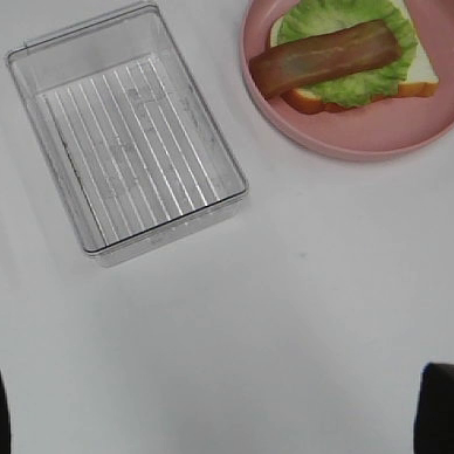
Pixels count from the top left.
How far sideways must you move the gripper to be aligned with the sandwich seen at (337, 55)? Reply in plain English.
The off-center distance of the sandwich seen at (337, 55) from the gripper centerline is 112 mm to the right.
What two moves in the plane at right angles to the fingers would put the TCP in line with the bread slice seen at (420, 84)? Reply in plain English.
Aiming the tool tip at the bread slice seen at (420, 84) without moving forward requires 184 mm to the right and 32 mm up.
How far past the fingertips, in the pointing direction, is the sandwich seen at (337, 55)? Reply in plain English.
In the gripper's forward direction, the gap from the tips to the sandwich seen at (337, 55) measures 413 mm.
How much distance separates the camera from the bread slice seen at (420, 84)? Reply in plain English.
The bread slice seen at (420, 84) has a depth from the camera of 494 mm.
